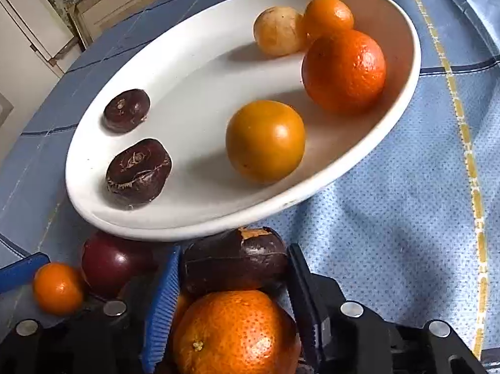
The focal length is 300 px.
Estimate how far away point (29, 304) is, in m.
0.191
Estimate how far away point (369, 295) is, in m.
0.106
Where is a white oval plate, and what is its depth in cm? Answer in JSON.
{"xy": [184, 77], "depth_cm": 26.5}
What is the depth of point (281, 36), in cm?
19.8
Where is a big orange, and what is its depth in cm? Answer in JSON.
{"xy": [238, 347], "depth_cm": 8.2}
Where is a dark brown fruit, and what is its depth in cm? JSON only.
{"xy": [235, 259], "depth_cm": 10.1}
